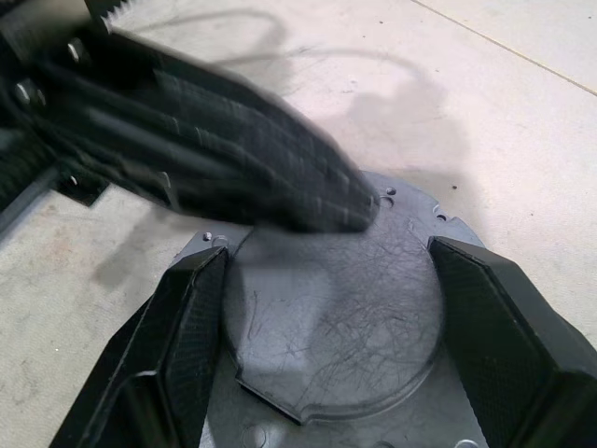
Input: Range to point (483, 193) in mm?
Output: 140
Input: Work out how far point (394, 220) is from the camera's viewpoint. (Unit: mm)
Output: 104
Input: how far away is point (259, 46) from the camera in this shot
(Unit: mm)
Output: 208
